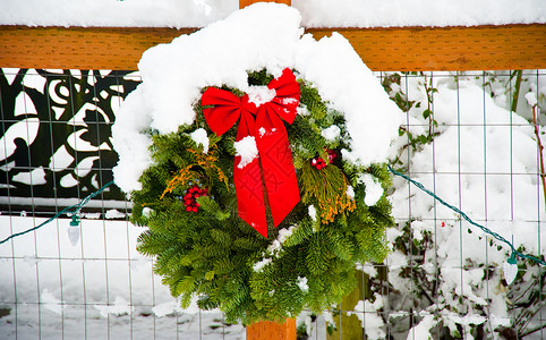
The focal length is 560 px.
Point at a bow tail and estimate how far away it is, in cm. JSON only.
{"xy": [278, 168], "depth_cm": 95.8}
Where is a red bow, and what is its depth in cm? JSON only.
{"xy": [265, 147], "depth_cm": 95.2}
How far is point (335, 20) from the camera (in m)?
1.141
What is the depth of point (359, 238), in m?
0.973
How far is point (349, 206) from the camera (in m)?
0.962
